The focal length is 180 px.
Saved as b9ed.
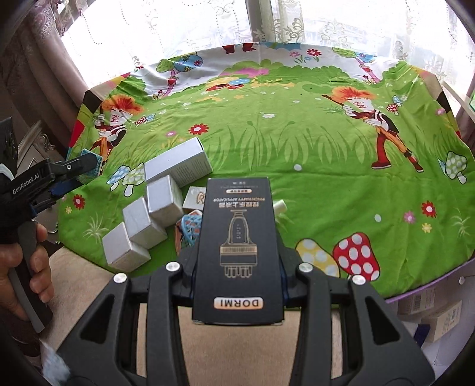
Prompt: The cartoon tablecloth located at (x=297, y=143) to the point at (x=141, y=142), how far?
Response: 11.6in

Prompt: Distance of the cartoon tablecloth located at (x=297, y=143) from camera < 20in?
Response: yes

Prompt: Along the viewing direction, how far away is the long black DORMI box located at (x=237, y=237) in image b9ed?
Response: 3.1in

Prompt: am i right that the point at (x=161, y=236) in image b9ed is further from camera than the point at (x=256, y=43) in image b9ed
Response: no

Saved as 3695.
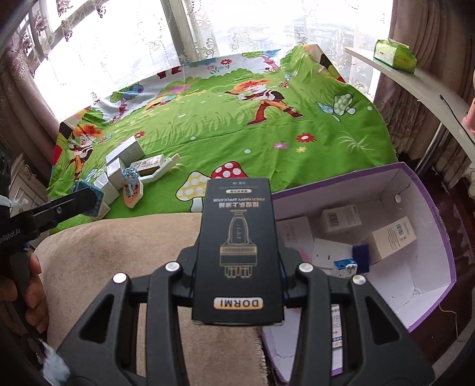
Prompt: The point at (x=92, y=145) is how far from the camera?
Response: 18.3in

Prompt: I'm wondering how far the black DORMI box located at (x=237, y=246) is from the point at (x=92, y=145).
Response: 25.9in

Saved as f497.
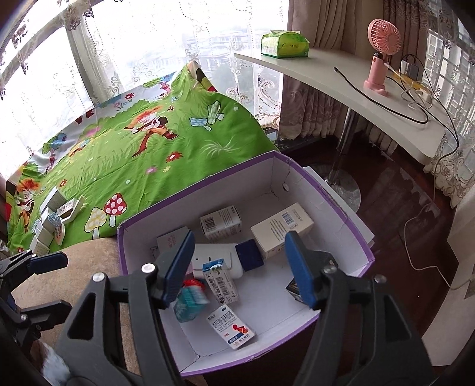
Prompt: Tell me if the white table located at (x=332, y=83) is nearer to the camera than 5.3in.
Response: no

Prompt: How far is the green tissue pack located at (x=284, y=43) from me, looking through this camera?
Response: 16.0in

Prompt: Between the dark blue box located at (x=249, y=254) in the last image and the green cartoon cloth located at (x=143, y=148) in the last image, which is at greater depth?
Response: the green cartoon cloth

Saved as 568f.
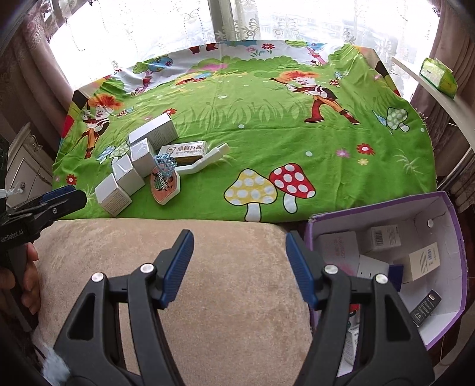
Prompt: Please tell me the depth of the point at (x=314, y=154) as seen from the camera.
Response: 9.9in

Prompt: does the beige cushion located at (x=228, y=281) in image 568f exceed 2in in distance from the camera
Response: yes

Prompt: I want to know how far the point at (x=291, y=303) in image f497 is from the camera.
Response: 9.6in

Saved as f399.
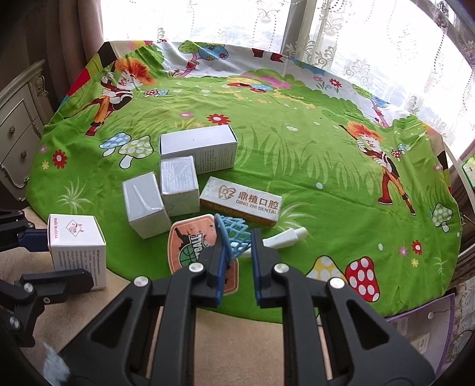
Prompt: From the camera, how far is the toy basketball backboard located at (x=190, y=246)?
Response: 4.8in

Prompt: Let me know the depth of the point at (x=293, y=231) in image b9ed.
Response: 7.2in

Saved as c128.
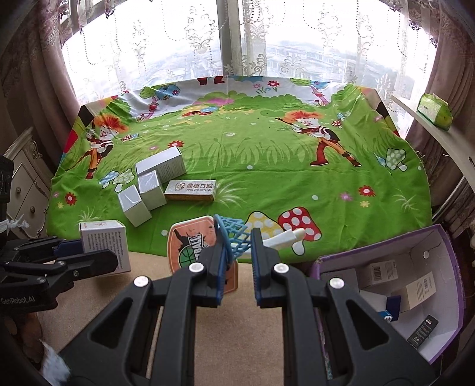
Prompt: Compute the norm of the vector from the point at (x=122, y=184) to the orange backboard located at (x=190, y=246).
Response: 10.7in

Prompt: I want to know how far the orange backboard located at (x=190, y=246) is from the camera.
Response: 4.9in

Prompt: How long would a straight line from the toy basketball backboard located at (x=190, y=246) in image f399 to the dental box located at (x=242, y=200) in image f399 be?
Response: 2.9in

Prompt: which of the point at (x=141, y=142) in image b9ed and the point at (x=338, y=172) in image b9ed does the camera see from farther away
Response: the point at (x=141, y=142) in image b9ed

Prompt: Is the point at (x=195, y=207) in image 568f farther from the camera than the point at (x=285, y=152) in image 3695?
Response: no

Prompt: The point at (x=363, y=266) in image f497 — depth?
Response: 7.5in

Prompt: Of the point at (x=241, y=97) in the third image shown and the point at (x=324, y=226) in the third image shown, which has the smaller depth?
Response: the point at (x=324, y=226) in the third image shown

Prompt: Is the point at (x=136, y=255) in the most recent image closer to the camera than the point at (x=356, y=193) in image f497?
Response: yes

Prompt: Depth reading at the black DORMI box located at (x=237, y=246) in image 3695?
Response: 3.1in

